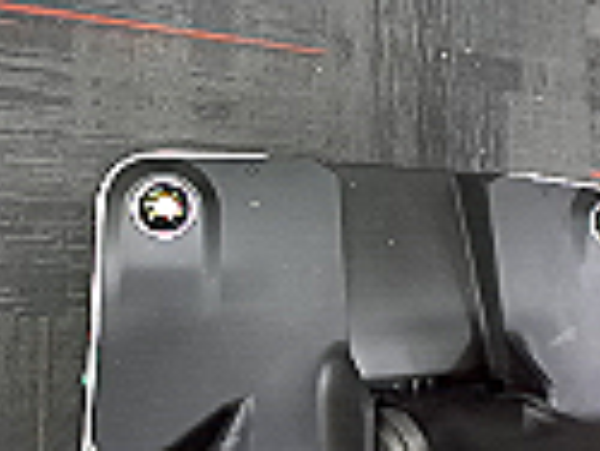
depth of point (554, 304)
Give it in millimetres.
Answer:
about 504 millimetres
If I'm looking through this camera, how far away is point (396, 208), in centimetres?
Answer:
about 51.1 centimetres
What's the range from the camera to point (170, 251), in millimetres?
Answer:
about 374 millimetres
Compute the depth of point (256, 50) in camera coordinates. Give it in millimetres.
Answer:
about 699 millimetres
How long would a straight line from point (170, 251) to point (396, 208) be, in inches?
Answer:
about 10.5 inches
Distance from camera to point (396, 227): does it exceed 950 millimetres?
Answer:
no
